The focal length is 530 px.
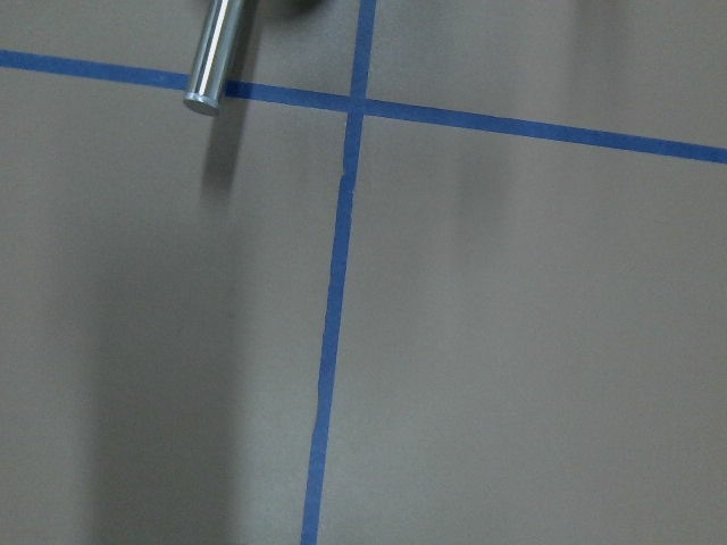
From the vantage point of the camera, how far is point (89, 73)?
314 millimetres

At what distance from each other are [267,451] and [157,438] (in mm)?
67

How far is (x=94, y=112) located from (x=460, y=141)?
22.4 cm

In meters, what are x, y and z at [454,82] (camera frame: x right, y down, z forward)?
(0.057, -0.119, 0.332)

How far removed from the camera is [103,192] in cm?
31.6

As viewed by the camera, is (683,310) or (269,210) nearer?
(269,210)

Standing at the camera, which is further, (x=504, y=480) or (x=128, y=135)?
(x=504, y=480)

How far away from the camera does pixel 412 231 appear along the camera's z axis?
0.332 m

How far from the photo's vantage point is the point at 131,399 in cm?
31.9

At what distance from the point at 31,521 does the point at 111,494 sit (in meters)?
0.050

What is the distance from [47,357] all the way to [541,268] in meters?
0.310

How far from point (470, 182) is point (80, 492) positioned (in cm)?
30.7

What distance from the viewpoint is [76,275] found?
0.315 metres

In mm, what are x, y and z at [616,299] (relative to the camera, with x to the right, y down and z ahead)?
(164, 19, 344)

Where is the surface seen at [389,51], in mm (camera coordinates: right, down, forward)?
(15, -137, 329)

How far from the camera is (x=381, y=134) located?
32.9cm

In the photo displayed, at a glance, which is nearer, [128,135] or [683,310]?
[128,135]

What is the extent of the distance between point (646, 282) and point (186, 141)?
12.09 inches

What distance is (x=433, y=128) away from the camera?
0.332m

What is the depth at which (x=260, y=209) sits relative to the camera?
324 millimetres

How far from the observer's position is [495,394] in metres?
0.338
